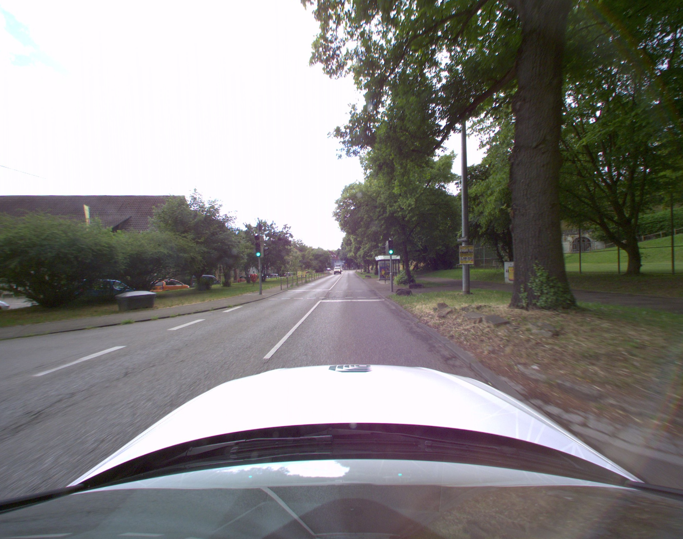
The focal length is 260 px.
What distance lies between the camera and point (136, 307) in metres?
10.1

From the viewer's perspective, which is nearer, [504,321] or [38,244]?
[504,321]

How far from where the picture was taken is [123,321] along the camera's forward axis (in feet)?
26.4

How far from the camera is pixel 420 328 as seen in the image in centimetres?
641

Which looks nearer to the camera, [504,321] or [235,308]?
[504,321]

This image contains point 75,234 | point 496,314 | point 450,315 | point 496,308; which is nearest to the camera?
point 496,314

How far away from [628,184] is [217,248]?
22.5m

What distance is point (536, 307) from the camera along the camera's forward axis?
5134 mm

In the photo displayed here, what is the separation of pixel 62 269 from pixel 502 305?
14193mm

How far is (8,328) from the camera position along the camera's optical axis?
739 cm

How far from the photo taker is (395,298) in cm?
1239

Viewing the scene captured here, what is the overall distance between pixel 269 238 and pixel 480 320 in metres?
27.1

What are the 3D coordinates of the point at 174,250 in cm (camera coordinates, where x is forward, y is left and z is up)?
(1431, 963, 97)

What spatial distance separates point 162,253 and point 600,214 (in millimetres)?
23557

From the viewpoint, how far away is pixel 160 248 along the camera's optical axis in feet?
46.7

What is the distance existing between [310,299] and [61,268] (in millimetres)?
9396

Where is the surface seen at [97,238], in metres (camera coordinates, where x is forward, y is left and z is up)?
(9.61, 9.36, 1.08)

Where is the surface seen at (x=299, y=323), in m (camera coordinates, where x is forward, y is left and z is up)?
(7.43, 1.35, -1.59)

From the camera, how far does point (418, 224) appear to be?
21.5 meters

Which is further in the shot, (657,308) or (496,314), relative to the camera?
(657,308)

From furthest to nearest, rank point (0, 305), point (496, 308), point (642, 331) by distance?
point (0, 305) > point (496, 308) > point (642, 331)

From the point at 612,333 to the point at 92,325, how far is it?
12.3m

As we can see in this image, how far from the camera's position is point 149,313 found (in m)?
9.55
